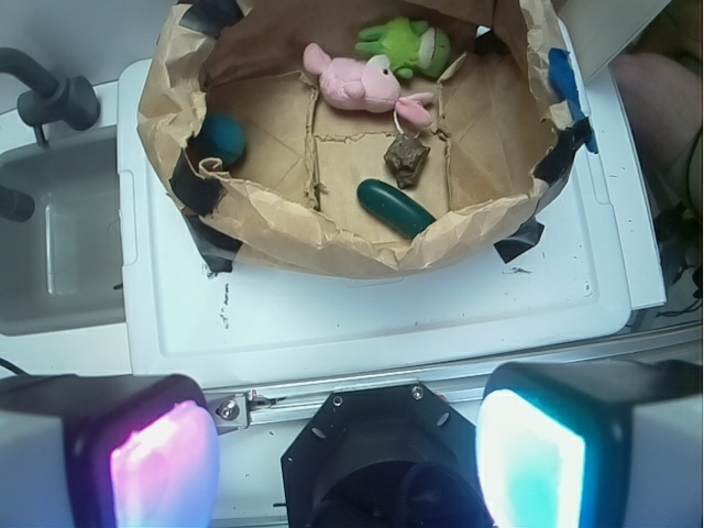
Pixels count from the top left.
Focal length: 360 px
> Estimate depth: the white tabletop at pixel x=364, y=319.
285mm
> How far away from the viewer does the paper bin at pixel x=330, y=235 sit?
165mm
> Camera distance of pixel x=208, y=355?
287mm
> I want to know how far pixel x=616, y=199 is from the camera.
290mm
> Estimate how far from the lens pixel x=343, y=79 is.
270mm
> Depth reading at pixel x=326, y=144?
296mm
